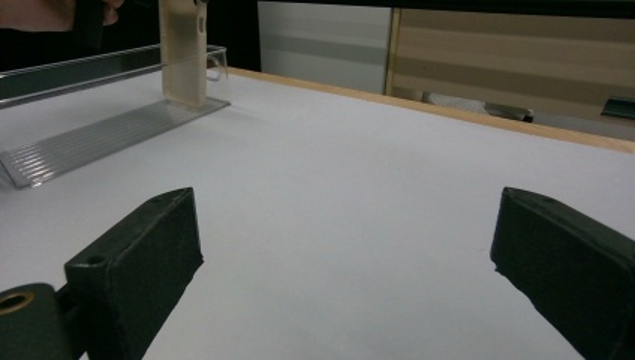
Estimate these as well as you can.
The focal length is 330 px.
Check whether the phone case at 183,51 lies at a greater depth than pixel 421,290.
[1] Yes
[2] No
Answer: 1
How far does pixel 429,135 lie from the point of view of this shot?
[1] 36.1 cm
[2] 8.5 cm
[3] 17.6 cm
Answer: 1
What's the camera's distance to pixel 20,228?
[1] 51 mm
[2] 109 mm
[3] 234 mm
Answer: 3
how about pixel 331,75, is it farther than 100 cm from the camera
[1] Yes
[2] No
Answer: 1
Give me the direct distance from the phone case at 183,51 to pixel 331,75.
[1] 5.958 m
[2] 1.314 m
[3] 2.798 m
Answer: 2
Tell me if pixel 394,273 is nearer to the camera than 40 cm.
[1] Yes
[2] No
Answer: 1
